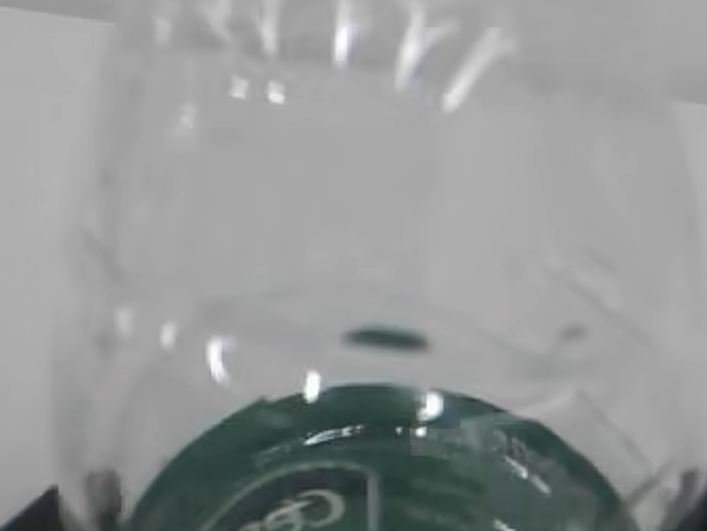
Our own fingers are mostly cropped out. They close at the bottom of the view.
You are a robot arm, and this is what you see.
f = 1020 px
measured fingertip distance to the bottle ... 151mm
